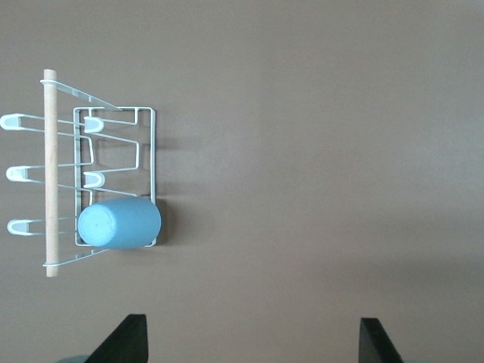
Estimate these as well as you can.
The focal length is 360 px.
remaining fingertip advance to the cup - 28.8 centimetres.
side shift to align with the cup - Left by 18.6 centimetres.
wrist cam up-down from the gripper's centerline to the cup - Up by 0.9 centimetres.
